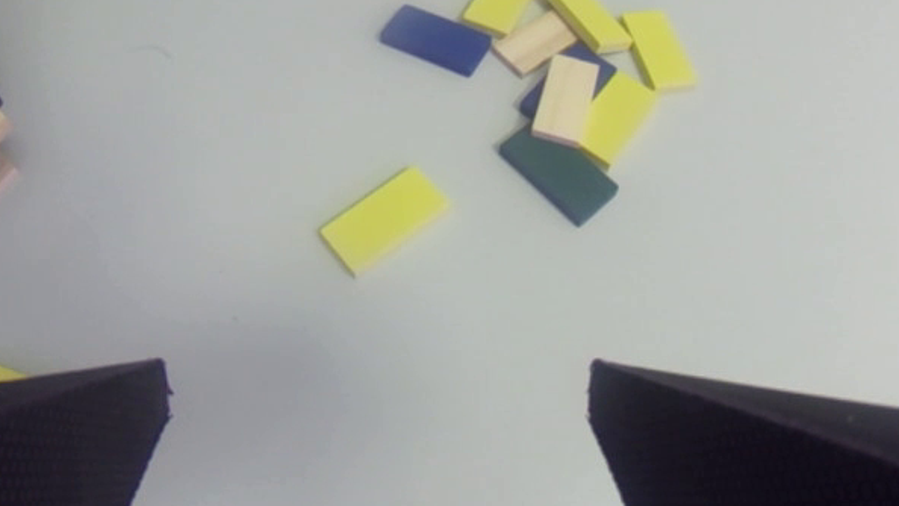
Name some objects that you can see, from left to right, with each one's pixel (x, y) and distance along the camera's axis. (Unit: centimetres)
yellow block: [376, 224], 23.8 cm
blue block: [457, 47], 27.6 cm
dark green block: [566, 178], 24.3 cm
yellow block: [619, 109], 25.6 cm
yellow block: [660, 58], 26.8 cm

